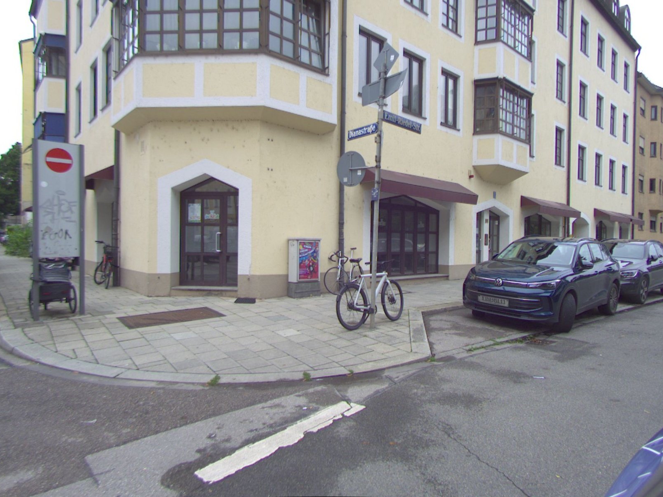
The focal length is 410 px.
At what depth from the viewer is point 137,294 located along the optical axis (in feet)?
30.9

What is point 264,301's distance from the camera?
8.75 m

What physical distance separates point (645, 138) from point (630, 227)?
7391mm

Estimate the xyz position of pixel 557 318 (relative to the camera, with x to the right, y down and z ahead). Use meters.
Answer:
(3.80, 1.13, 7.02)

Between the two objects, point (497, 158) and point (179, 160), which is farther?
point (497, 158)

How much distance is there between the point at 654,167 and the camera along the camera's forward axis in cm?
3262

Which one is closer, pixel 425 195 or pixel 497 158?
pixel 425 195

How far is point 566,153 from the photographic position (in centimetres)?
2103

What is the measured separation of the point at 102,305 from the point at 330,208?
5.48m

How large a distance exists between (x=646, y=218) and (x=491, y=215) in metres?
19.1

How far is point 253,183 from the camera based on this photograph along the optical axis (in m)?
9.06

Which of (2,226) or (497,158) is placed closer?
(2,226)

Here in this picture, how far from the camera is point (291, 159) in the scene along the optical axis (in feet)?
31.5

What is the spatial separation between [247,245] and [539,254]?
660 cm

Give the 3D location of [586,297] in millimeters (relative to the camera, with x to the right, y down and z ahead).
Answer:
(4808, 886, 7855)

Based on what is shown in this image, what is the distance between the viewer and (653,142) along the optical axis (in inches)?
1275

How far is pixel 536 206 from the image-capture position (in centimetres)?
1879

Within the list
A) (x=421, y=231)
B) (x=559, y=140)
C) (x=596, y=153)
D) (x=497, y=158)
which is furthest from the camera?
(x=596, y=153)

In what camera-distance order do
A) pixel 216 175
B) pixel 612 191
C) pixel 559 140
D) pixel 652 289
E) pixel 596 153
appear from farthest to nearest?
1. pixel 612 191
2. pixel 596 153
3. pixel 559 140
4. pixel 652 289
5. pixel 216 175

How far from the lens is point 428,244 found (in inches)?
548

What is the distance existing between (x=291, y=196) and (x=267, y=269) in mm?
1775

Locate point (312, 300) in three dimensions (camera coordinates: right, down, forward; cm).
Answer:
(-43, 110, 904)

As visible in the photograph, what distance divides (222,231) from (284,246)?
1468 mm
